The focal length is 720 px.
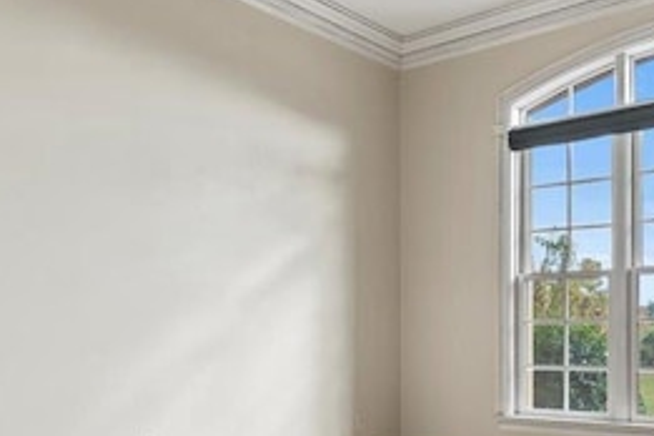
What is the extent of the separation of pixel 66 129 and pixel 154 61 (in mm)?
651

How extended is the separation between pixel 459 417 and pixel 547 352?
79 cm

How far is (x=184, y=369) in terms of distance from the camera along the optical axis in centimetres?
405

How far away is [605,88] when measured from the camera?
4.55 metres

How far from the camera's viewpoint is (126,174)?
13.0 feet

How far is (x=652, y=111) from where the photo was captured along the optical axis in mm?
4132

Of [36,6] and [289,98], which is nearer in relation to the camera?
[36,6]

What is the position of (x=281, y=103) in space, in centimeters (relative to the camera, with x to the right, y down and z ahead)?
(-24, -69, 479)

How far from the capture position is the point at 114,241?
387 cm

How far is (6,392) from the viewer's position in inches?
135

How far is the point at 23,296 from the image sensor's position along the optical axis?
11.6 feet

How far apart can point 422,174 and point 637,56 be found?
5.59ft

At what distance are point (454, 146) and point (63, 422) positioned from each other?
3069mm

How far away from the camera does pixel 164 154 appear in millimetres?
4148

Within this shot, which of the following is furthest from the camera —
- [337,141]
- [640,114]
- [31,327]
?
[337,141]

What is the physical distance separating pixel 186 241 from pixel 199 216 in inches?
6.7

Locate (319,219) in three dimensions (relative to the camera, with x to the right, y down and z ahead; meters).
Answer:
(-0.02, 0.03, 4.88)

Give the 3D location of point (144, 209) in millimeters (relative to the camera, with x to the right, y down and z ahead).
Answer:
(-912, -17, 4012)

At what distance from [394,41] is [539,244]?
186 centimetres

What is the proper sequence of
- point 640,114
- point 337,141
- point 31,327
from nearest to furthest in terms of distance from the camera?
point 31,327, point 640,114, point 337,141

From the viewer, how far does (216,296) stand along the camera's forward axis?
14.0ft
